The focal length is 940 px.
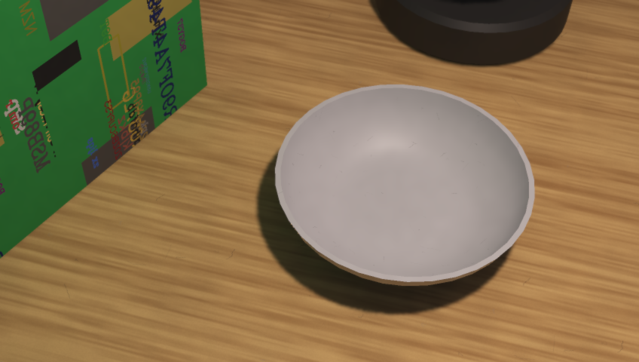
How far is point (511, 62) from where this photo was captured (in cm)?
62.5

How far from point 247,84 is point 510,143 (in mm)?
176

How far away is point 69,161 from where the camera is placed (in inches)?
20.51

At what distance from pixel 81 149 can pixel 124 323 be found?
0.341 feet

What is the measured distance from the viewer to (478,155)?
1.802 ft

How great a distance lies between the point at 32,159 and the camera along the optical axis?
1.619 feet

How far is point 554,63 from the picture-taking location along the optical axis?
2.052 feet

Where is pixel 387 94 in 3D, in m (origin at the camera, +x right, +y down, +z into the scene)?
(0.041, -0.052, 0.560)

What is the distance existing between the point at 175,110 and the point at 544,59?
0.247m

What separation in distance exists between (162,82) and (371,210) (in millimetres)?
147

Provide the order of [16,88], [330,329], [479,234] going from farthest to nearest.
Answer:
[479,234] → [330,329] → [16,88]

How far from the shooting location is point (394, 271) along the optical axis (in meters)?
0.502

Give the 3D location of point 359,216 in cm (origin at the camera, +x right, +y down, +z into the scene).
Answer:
(2.3, 2.0, 53.2)

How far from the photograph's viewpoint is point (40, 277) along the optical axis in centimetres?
50.5

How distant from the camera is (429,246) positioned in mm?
519

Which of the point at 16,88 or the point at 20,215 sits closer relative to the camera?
the point at 16,88

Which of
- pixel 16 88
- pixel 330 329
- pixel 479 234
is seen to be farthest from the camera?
pixel 479 234

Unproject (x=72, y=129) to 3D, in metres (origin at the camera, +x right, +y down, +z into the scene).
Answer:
(-0.134, -0.028, 0.510)

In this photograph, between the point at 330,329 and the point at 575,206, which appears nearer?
the point at 330,329

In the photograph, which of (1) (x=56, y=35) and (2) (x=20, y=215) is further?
(2) (x=20, y=215)

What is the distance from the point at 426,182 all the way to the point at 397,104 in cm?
5.1

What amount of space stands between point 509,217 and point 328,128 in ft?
0.387

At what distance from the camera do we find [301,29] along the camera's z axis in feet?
2.105
